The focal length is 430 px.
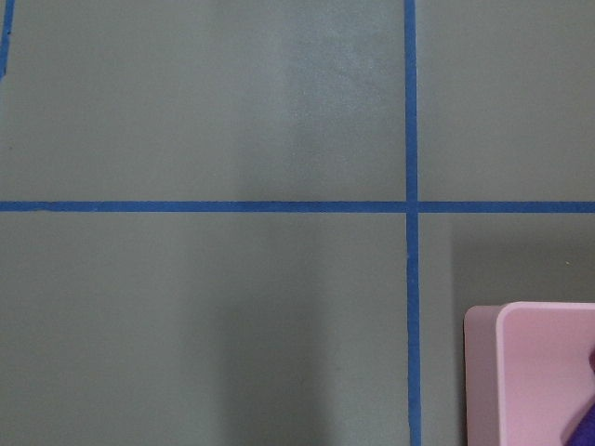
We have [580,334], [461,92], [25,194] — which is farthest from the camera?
[25,194]

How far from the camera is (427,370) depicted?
35.6 cm

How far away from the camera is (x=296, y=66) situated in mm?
399

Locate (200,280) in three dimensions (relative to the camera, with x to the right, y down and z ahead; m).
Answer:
(-0.088, 0.052, 0.383)

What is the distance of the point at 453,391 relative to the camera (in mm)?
353

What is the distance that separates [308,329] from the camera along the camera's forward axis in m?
0.369

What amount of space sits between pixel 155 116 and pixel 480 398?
0.360 metres

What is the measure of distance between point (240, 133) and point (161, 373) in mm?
226

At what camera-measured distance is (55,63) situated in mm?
423

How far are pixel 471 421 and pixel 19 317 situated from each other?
401mm

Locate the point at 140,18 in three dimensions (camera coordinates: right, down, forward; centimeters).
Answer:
(-15.4, -19.9, 42.0)

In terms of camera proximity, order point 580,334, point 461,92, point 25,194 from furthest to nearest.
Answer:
point 25,194 > point 461,92 > point 580,334

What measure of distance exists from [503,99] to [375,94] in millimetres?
112

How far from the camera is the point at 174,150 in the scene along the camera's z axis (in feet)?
1.312

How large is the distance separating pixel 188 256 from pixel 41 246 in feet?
0.466

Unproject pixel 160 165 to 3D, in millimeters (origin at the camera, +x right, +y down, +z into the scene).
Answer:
(-128, -52, 399)

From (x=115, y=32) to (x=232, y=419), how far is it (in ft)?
1.242

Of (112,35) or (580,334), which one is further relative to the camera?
(112,35)

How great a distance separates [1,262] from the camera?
40.3 centimetres

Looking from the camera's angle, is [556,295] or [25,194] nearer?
[556,295]

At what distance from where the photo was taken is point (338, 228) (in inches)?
14.85

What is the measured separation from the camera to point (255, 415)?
36.5 cm

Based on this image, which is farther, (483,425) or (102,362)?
(102,362)
